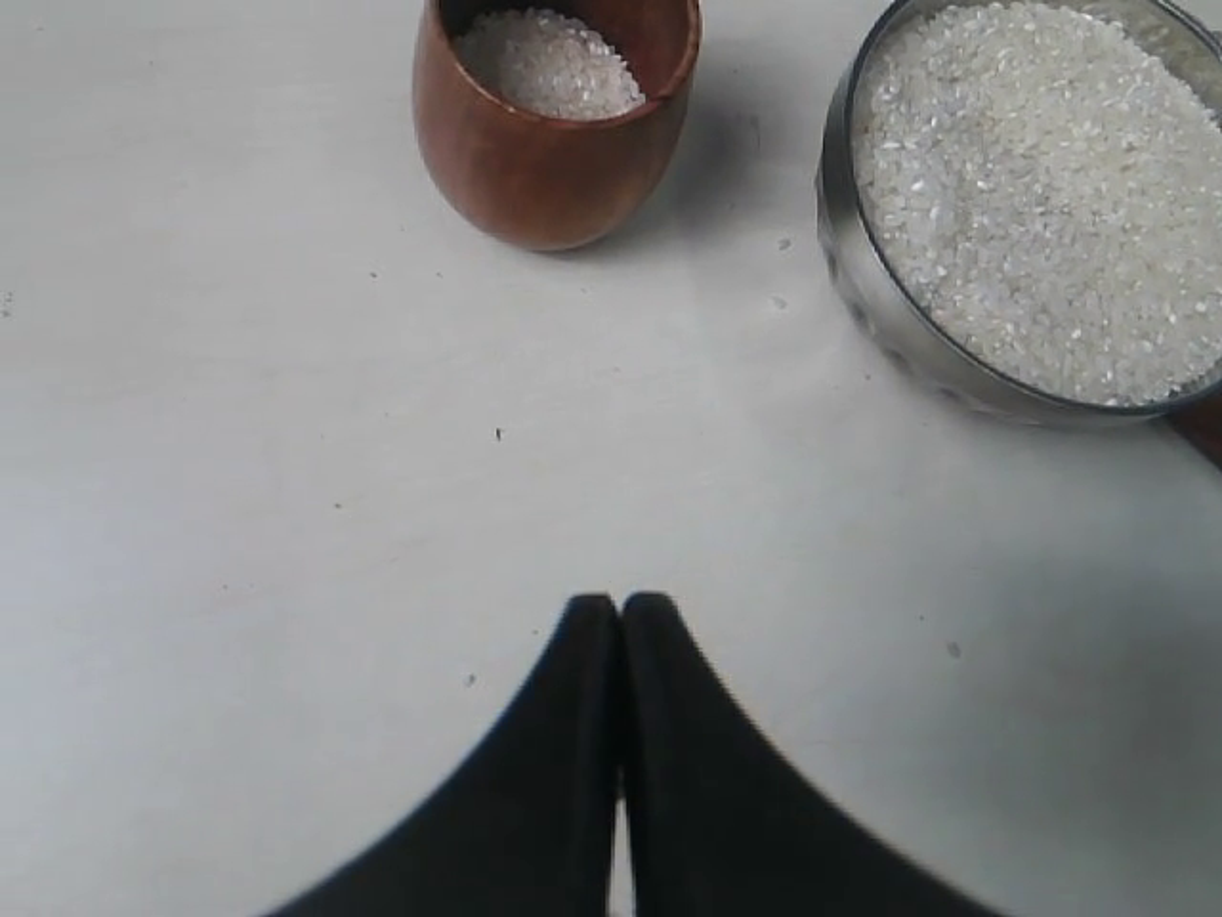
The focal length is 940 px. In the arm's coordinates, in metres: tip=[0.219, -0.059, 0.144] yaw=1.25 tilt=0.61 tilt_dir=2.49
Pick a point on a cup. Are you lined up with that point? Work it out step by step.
Cup: at (545, 161)
Going straight down, the gripper lands at: (494, 642)
Error right in the picture ~ 0.003 m
Error up in the picture ~ 0.117 m
Picture right, in the arm's axes = (cos(yaw), sin(yaw)) = (cos(1.25), sin(1.25)) = (0.315, 0.949)
Picture up, in the arm's axes = (-sin(yaw), cos(yaw)) = (-0.949, 0.315)
Move = error right * picture right + error up * picture up = 0.003 * (0.315, 0.949) + 0.117 * (-0.949, 0.315) = (-0.110, 0.040) m
Target = tip + move = (0.219, -0.059) + (-0.110, 0.040) = (0.109, -0.019) m
Length of the move = sqrt((-0.110)**2 + 0.040**2) = 0.117 m
Lined up (within 0.02 m)? 0.117 >= 0.02, so no
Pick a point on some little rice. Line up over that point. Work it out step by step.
Little rice: at (556, 58)
Going straight down, the gripper lands at: (494, 642)
Error right in the picture ~ 0.011 m
Error up in the picture ~ 0.167 m
Picture right, in the arm's axes = (cos(yaw), sin(yaw)) = (cos(1.25), sin(1.25)) = (0.315, 0.949)
Picture up, in the arm's axes = (-sin(yaw), cos(yaw)) = (-0.949, 0.315)
Move = error right * picture right + error up * picture up = 0.011 * (0.315, 0.949) + 0.167 * (-0.949, 0.315) = (-0.155, 0.063) m
Target = tip + move = (0.219, -0.059) + (-0.155, 0.063) = (0.064, 0.004) m
Length of the move = sqrt((-0.155)**2 + 0.063**2) = 0.167 m
Lined up before the move (within 0.02 m)? 0.167 >= 0.02, so no
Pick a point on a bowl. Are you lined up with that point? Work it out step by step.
Bowl: at (863, 277)
Going straight down, the gripper lands at: (494, 642)
Error right in the picture ~ 0.092 m
Error up in the picture ~ 0.097 m
Picture right, in the arm's axes = (cos(yaw), sin(yaw)) = (cos(1.25), sin(1.25)) = (0.315, 0.949)
Picture up, in the arm's axes = (-sin(yaw), cos(yaw)) = (-0.949, 0.315)
Move = error right * picture right + error up * picture up = 0.092 * (0.315, 0.949) + 0.097 * (-0.949, 0.315) = (-0.063, 0.118) m
Target = tip + move = (0.219, -0.059) + (-0.063, 0.118) = (0.156, 0.059) m
Length of the move = sqrt((-0.063)**2 + 0.118**2) = 0.134 m
Lined up (within 0.02 m)? 0.134 >= 0.02, so no
